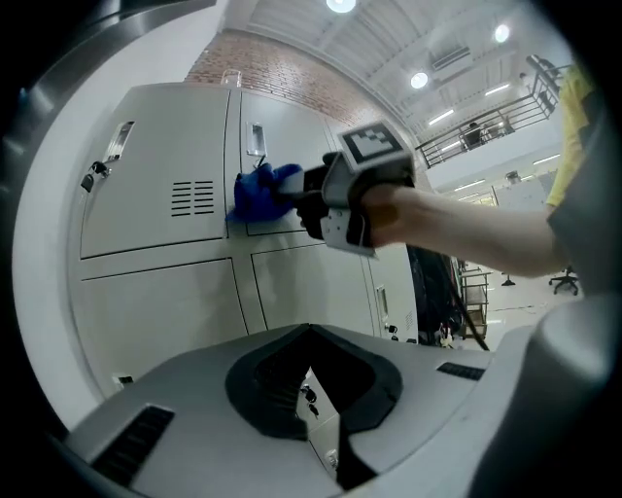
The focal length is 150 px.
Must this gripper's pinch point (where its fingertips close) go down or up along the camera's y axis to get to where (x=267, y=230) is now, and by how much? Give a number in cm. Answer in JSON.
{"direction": "up", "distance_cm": 8.6}

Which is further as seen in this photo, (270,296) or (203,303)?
(270,296)

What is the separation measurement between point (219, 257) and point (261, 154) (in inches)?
8.74

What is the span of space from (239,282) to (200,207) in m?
0.13

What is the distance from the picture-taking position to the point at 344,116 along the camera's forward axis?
133.4 centimetres

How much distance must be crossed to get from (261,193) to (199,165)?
0.434 ft

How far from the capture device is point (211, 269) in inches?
7.38

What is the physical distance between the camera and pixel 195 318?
16.2cm

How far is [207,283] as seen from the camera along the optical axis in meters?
0.18

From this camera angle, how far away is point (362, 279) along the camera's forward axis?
0.35m

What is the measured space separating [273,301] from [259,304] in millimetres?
23

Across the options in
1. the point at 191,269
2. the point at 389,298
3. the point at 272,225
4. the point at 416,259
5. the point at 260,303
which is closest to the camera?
the point at 191,269

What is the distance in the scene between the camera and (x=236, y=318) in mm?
193

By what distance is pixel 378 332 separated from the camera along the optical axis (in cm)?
35.9

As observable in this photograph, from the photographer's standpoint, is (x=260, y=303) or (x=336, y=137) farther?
(x=336, y=137)

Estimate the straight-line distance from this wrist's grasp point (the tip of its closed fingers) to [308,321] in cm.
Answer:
16.7

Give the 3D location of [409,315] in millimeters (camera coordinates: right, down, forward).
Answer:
(381, 258, 477)

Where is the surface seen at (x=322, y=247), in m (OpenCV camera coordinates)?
(0.023, -0.003, 0.303)

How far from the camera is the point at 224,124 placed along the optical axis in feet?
0.74

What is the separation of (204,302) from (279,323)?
0.12 metres

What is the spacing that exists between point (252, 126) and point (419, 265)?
1242 mm

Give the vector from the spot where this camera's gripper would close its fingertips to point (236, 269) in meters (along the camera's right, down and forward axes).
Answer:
(-0.121, -0.022, 0.098)

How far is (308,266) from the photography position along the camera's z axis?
27.7 cm

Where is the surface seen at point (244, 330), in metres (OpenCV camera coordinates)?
(-0.101, 0.123, 0.195)

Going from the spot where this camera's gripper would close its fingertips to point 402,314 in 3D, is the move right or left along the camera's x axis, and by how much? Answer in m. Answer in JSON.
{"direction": "right", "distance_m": 0.319}

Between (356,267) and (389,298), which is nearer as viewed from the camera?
(356,267)

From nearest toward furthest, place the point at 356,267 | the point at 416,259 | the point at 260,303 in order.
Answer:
the point at 260,303 < the point at 356,267 < the point at 416,259
